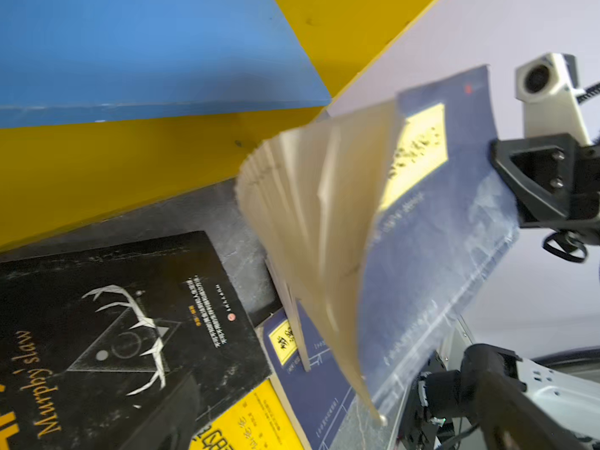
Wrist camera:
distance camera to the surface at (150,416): 8 cm.
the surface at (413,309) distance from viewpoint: 14 cm.
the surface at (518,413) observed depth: 7 cm.
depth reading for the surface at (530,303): 59 cm.
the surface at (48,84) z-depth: 14 cm.
